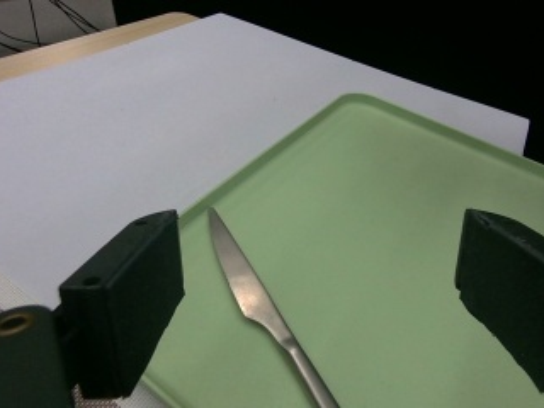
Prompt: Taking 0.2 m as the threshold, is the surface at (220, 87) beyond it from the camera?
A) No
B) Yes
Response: B

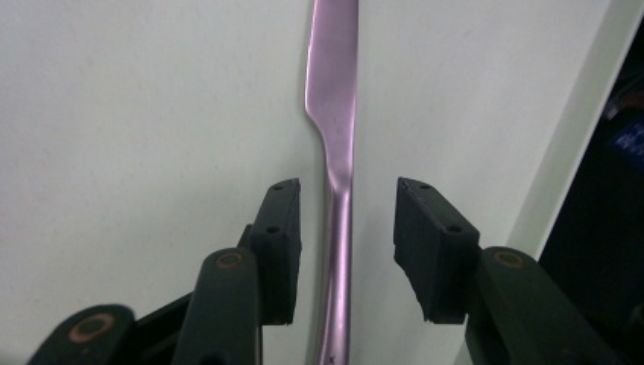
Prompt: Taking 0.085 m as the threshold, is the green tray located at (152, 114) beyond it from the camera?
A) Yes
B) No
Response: A

